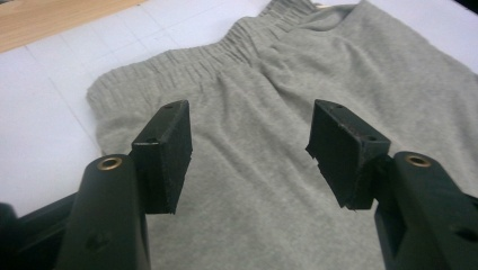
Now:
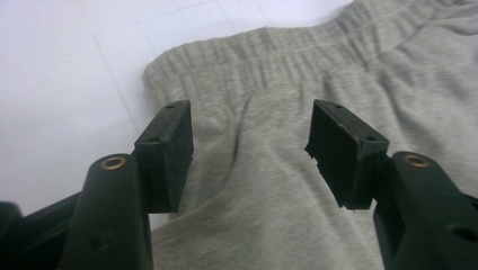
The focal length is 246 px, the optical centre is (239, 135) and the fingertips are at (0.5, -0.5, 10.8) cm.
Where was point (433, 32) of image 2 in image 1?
[296, 32]
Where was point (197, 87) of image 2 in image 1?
[124, 95]
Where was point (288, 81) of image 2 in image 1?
[191, 81]
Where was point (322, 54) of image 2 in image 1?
[216, 60]
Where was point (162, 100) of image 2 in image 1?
[100, 107]
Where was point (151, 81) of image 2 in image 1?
[91, 97]
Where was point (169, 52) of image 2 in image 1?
[101, 76]
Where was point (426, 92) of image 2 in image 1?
[296, 72]
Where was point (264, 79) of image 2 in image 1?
[173, 83]
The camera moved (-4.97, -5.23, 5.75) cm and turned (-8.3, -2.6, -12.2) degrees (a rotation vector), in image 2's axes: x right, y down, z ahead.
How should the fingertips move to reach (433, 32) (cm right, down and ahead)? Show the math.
Match in image 1: (296, 32)
Lens distortion: small
With the camera's turn undone = (296, 32) rotated by (8.3, 2.6, 12.2) degrees = (339, 3)
Disparity in x = 339 - 433 = -94 px
Pixels from centre = 339 - 239 = 100 px
Depth = (focal length * move right - pixels from centre * move ahead) / disparity = (246 * (-4.97) - 100 * 5.75) / (-94) = (-1222.62 - 575) / (-94) = -1797.62 / (-94) = 19.1 cm
Right of the camera ≈ 15.3 cm
Down from the camera ≈ -8.1 cm
Offset = (right, down, depth) - fingertips = (15.3, -8.1, 19.1) - (0.5, -0.5, 10.8) = (14.8, -7.6, 8.3) cm
Between the fingers? no
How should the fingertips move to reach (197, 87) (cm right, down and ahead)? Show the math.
Match in image 1: (124, 95)
Lens distortion: small
With the camera's turn undone = (124, 95) rotated by (8.3, 2.6, 12.2) degrees = (148, 36)
Disparity in y = 36 - 87 = -51 px
Pixels from centre = 36 - 135 = -99 px
Depth = (focal length * move down - pixels from centre * move ahead) / disparity = (246 * (-5.23) - (-99) * 5.75) / (-51) = (-1286.58 - (-569.25)) / (-51) = -717.33 / (-51) = 14.1 cm
Right of the camera = (x - centre x) * depth / focal length = (197 - 239) * 14.1 / 246 = -2.4 cm
Down from the camera = (y - centre y) * depth / focal length = (87 - 135) * 14.1 / 246 = -2.8 cm
Offset = (right, down, depth) - fingertips = (-2.4, -2.8, 14.1) - (0.5, -0.5, 10.8) = (-2.9, -2.3, 3.3) cm
Between the fingers? no
